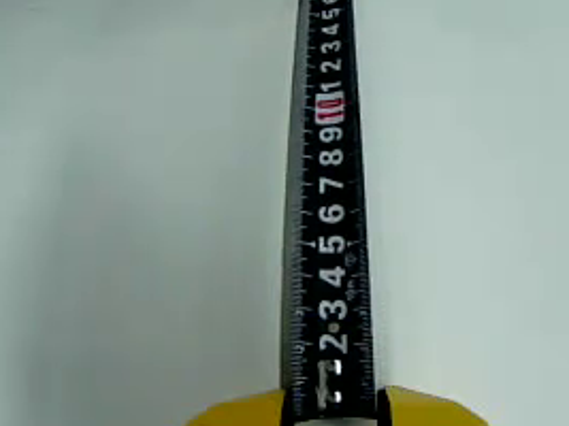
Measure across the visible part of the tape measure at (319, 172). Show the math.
Actual size ≈ 2.3 cm
Endpoints: (290, 172), (361, 172)
Apparent size = 361 - 290 = 71 px
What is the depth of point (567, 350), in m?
0.14
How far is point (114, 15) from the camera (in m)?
0.19
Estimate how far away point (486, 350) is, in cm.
13.6
